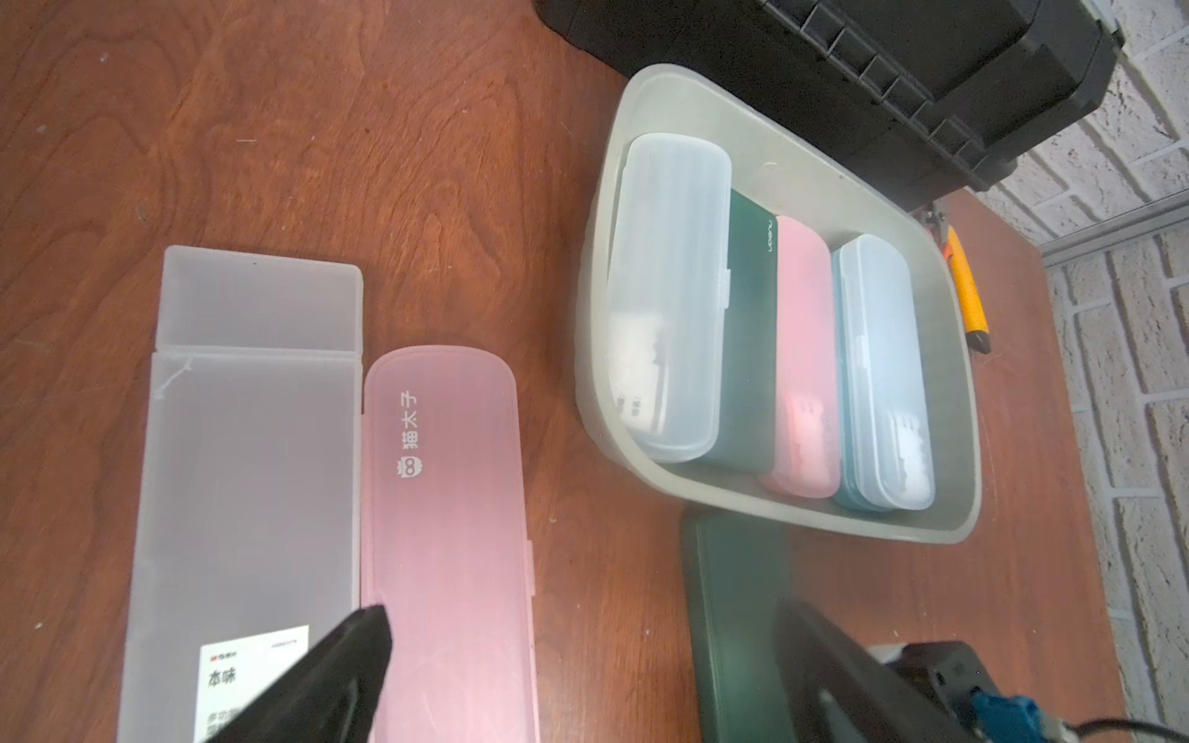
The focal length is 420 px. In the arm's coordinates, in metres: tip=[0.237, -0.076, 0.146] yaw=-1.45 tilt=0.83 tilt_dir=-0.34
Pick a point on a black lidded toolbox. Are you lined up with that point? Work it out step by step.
Black lidded toolbox: pixel (900, 77)
Going straight down, the gripper lands at: (475, 556)
Gap right in the picture ~ 0.254 m
Gap up in the picture ~ 0.292 m
Picture right, in the arm's axes = (cos(yaw), sin(yaw)) = (cos(-1.45), sin(-1.45)) = (0.121, -0.993)
Picture up, in the arm's axes = (-sin(yaw), cos(yaw)) = (0.993, 0.121)
Move = gap right * picture right + gap up * picture up = 0.254 * (0.121, -0.993) + 0.292 * (0.993, 0.121) = (0.321, -0.217) m
Target = tip + move = (0.237, -0.076) + (0.321, -0.217) = (0.558, -0.293) m
Distance to move = sqrt(0.321**2 + (-0.217)**2) = 0.387 m
Lined up (within 0.02 m)? 0.387 >= 0.02, so no
